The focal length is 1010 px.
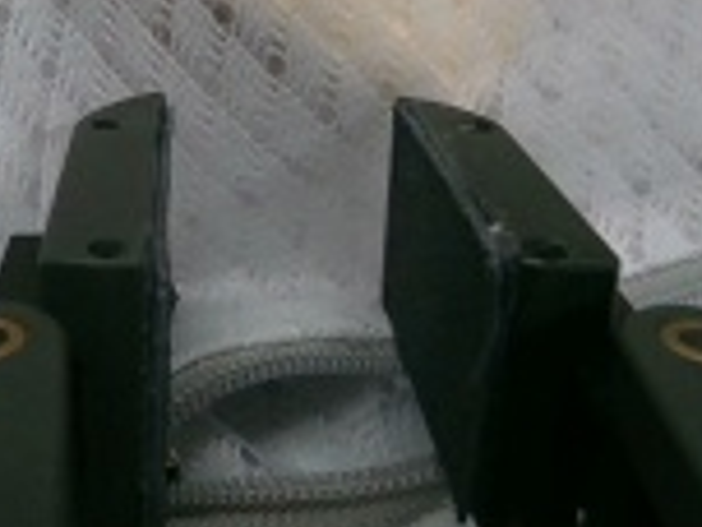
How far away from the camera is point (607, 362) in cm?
7.6

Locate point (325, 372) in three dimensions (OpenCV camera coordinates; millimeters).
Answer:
(-3, 10, 96)

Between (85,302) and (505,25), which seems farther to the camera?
(505,25)

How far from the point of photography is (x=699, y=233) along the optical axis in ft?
0.39

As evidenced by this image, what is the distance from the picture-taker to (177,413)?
90 mm

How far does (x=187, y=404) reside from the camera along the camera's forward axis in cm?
9.1

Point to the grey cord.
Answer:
[297,358]

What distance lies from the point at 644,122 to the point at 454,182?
0.04 m

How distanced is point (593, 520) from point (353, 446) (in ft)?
0.08

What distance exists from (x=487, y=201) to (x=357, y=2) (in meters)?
0.04

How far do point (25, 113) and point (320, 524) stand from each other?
1.92 inches

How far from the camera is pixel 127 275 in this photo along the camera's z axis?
0.232 ft

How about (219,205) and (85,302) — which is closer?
(85,302)

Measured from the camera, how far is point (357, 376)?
0.322ft

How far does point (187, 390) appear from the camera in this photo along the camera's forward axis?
0.296 ft

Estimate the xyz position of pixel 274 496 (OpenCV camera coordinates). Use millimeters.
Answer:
(-7, 20, 88)

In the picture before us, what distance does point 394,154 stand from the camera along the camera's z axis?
99mm
